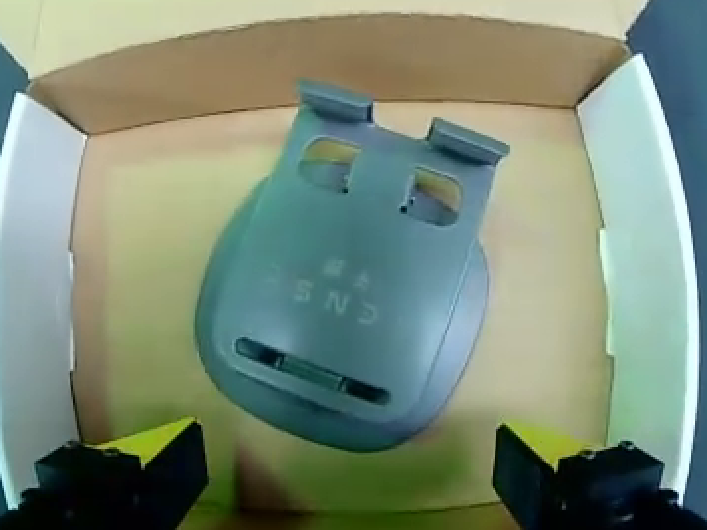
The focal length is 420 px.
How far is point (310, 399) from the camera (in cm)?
10.2
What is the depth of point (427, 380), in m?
0.10
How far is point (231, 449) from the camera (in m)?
0.12
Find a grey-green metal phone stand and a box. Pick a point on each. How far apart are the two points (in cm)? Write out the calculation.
Grey-green metal phone stand: at (338, 290), depth ≈ 10.2 cm
Box: at (32, 290), depth ≈ 10.9 cm
Gap in the image plane ≈ 10.1 cm
Depth gap = 10.9 − 10.2 = 0.7 cm
Total distance = √(gap in the image plane² + depth gap²) = √(10.1² + 0.7²) = 10.1 cm
